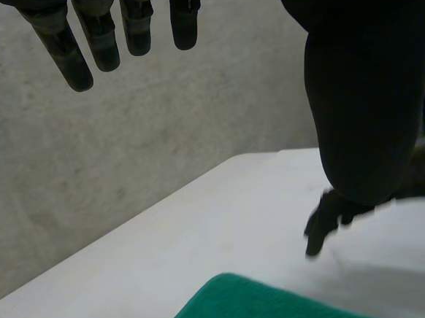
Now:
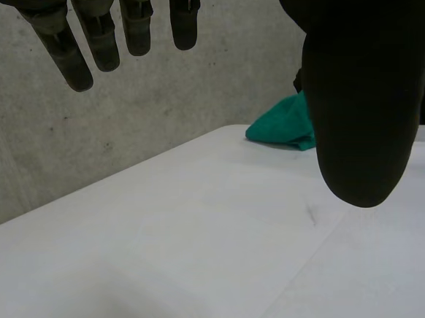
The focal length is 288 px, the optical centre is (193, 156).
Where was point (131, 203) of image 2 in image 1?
[150, 254]
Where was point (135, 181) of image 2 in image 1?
[151, 228]
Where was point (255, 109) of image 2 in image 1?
[262, 135]
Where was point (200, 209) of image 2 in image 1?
[221, 258]
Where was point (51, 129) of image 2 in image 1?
[64, 184]
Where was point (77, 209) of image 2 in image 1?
[96, 264]
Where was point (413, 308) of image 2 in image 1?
out of view
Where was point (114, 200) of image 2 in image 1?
[132, 251]
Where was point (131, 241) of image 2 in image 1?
[155, 301]
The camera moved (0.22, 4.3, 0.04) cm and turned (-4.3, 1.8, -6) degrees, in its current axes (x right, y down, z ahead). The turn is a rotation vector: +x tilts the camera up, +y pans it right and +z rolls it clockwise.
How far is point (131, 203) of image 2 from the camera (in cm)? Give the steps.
Match in image 1: (150, 254)
Lens distortion: small
With the camera's turn undone = (150, 254) rotated by (4.3, -1.8, 6) degrees = (133, 226)
Disparity in y = 226 − 203 = 23 px
Pixels from centre = 226 − 156 = 70 px
Depth = (focal length × move down − pixels from centre × move ahead) / disparity = (288 × 4.3 − 70 × 0.04) / 23 = (1238.4 − 2.8) / 23 = 1235.6 / 23 = 53.7 cm
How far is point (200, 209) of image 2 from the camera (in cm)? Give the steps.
Match in image 1: (221, 258)
Lens distortion: small
With the camera's turn undone = (221, 258) rotated by (4.3, -1.8, 6) degrees = (202, 236)
Disparity in y = 236 − 209 = 27 px
Pixels from centre = 236 − 156 = 80 px
Depth = (focal length × move down − pixels from centre × move ahead) / disparity = (288 × 4.3 − 80 × 0.04) / 27 = (1238.4 − 3.2) / 27 = 1235.2 / 27 = 45.7 cm
